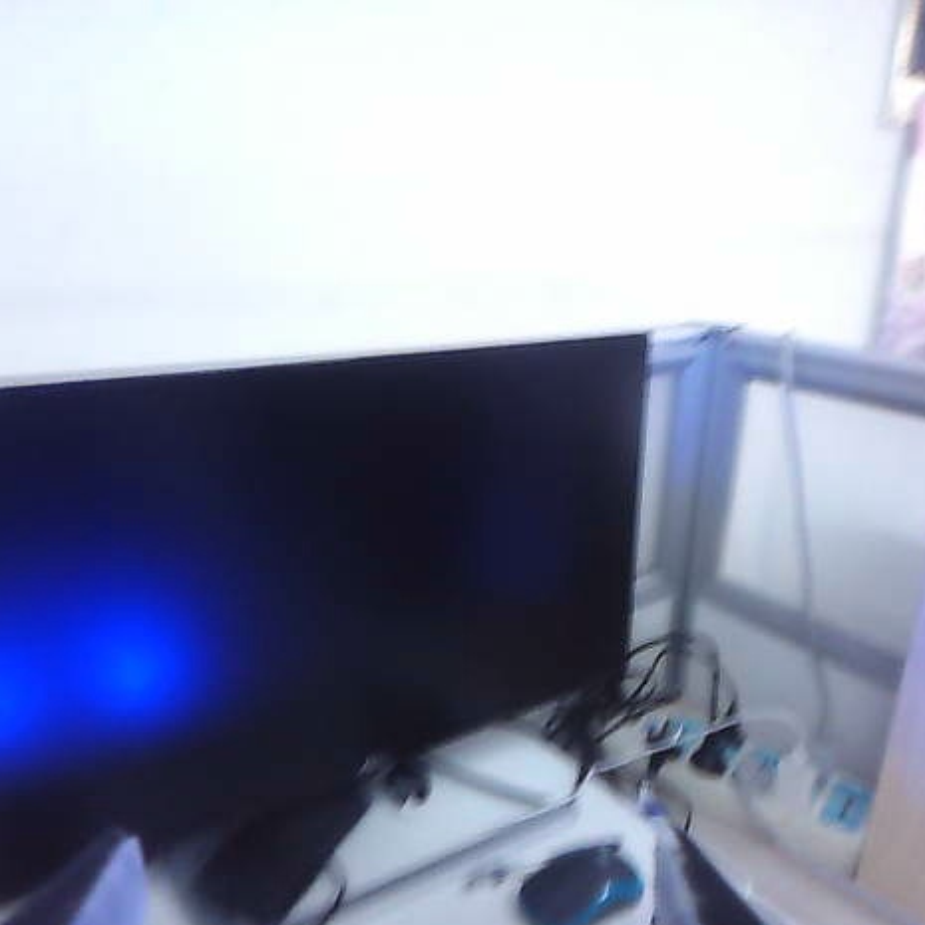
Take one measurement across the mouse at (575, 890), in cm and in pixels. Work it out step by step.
True size ≈ 8.5 cm
Edge pixels: (526, 916), (627, 863)
Size in pixels = √((627 - 526)² + (916 - 863)²) = 114 px
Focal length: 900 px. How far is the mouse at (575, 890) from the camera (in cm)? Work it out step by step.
Distance = focal length × true size / size in pixels = 900 × 8.5 / 114 = 67.1 cm
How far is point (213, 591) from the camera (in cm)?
57.9
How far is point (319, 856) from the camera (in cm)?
70.6
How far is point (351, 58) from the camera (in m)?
0.684
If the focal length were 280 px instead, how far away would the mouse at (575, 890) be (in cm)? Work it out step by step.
Distance = focal length × true size / size in pixels = 280 × 8.5 / 114 = 20.9 cm
